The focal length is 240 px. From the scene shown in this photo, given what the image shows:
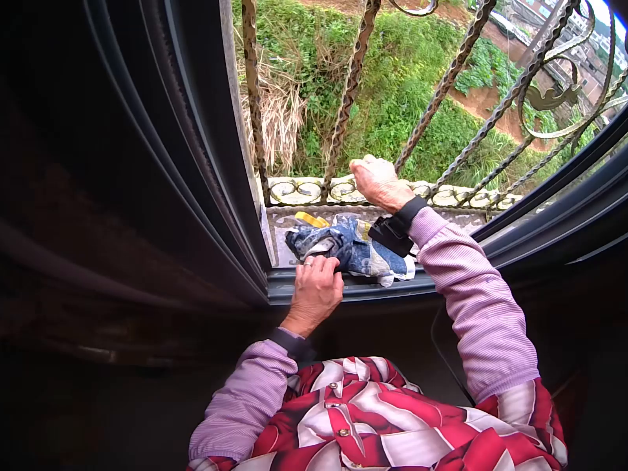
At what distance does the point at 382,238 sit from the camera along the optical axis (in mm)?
350

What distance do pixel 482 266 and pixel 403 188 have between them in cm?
16.1

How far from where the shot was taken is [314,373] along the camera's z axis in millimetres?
388

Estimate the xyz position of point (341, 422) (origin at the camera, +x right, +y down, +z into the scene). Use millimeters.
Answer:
(28, 200, 199)

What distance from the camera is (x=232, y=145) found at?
15.0 cm

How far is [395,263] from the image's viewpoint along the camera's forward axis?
0.475m

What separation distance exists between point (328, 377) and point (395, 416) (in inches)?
7.30

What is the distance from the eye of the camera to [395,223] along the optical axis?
329mm

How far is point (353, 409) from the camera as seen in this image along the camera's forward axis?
219mm

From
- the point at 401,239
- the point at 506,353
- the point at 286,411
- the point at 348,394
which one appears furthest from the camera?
the point at 401,239

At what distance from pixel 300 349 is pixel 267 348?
5.4cm

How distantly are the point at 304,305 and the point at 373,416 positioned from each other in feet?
0.674

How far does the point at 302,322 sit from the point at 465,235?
0.894 ft

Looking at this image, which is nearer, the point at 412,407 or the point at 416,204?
the point at 412,407

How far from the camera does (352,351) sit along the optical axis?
44.45 inches

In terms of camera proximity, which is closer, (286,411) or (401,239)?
(286,411)

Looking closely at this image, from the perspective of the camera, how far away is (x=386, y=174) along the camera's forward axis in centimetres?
35.1

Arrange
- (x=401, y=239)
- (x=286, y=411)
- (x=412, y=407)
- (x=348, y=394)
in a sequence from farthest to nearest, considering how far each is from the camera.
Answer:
1. (x=401, y=239)
2. (x=348, y=394)
3. (x=286, y=411)
4. (x=412, y=407)

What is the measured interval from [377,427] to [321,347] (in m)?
1.121

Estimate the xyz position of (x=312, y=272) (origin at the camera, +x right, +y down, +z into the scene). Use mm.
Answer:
(-3, 60, 384)

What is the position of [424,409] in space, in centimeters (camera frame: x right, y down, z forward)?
(11.9, 19.0, 19.1)

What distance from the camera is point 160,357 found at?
51.4cm

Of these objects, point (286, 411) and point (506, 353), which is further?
point (286, 411)
